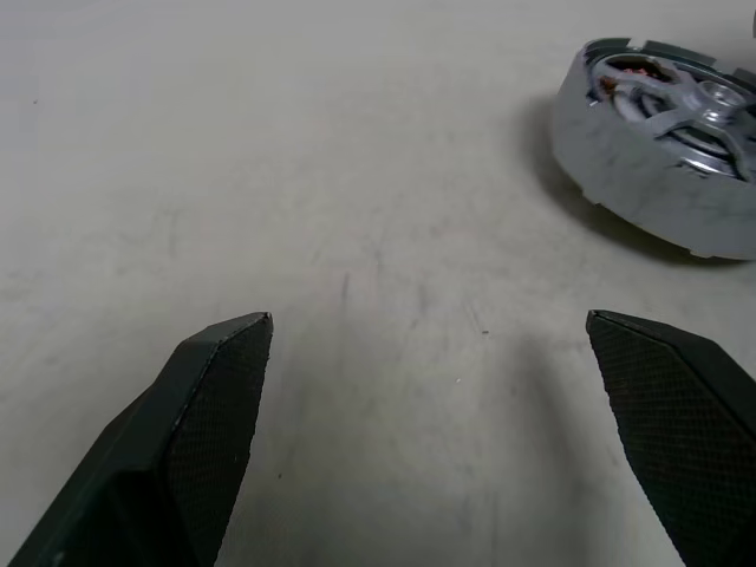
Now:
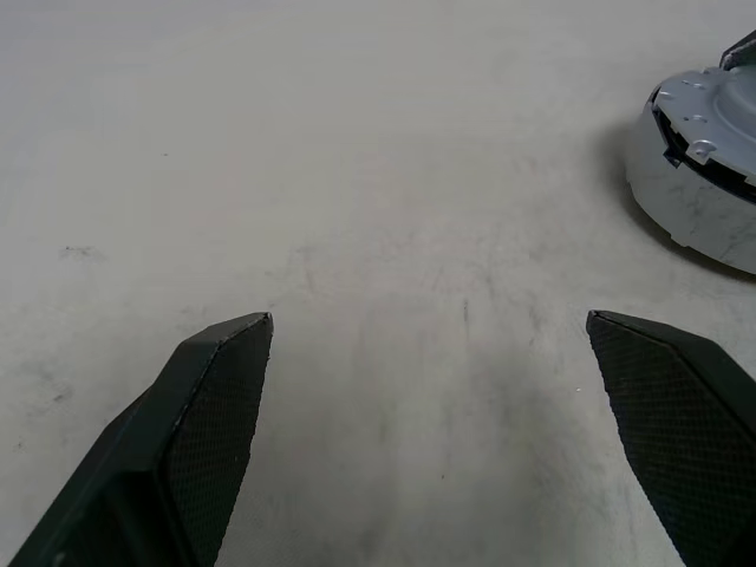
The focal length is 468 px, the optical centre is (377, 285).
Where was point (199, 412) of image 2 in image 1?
on the gripper
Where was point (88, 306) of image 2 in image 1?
out of view
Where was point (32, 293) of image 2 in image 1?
out of view
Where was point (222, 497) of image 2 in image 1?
on the gripper
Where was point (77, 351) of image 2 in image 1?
out of view
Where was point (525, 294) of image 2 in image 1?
[422, 270]
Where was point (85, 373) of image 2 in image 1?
out of view
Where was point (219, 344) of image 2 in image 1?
on the gripper
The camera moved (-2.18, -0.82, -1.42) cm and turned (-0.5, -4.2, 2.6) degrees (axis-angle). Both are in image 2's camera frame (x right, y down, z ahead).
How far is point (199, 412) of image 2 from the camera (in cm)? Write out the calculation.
Match in image 1: it moves with the camera, so can't triangulate
Depth ≈ 6.3 cm
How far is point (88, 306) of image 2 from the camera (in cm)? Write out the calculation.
Match in image 1: out of view, so can't triangulate
Depth ≈ 12.3 cm
